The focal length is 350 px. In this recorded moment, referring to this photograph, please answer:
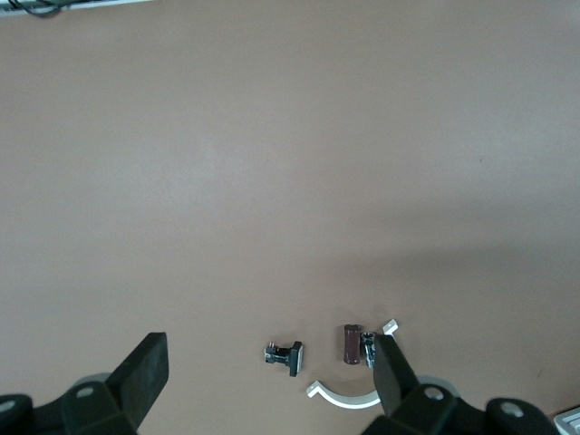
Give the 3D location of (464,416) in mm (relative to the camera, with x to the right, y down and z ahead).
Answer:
(50, 57, 101)

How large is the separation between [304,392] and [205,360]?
18.9 cm

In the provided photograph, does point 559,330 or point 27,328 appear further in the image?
point 27,328

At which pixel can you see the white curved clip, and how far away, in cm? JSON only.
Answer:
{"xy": [348, 401], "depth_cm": 61.3}

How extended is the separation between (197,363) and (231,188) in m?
0.325

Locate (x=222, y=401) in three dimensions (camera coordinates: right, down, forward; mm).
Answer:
(-130, 331, 642)

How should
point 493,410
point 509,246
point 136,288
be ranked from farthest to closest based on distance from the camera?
1. point 136,288
2. point 509,246
3. point 493,410

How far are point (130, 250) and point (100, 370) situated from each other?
0.236 meters

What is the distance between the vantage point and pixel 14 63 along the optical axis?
0.604 metres

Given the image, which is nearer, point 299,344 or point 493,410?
point 493,410

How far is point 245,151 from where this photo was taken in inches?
23.55

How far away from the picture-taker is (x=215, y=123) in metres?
0.597

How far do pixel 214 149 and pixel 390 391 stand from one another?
0.536 metres

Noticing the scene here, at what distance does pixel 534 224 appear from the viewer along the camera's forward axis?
23.03 inches

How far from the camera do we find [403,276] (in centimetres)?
60.4

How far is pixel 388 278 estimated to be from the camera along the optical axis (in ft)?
1.987

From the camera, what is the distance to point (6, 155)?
620mm

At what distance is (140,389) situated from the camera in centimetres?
12.4
